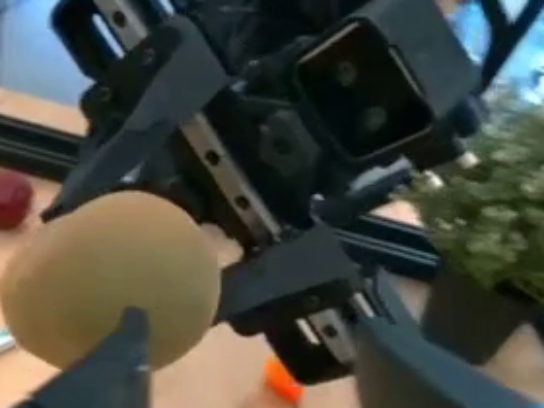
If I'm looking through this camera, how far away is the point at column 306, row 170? 23.4 centimetres
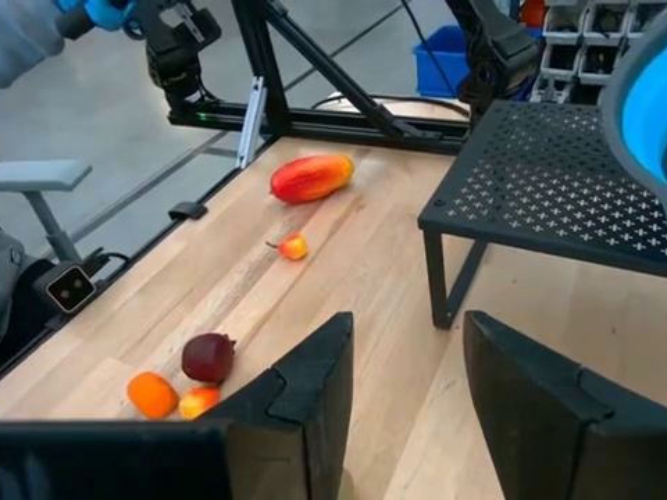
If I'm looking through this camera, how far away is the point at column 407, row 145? 75.6 centimetres
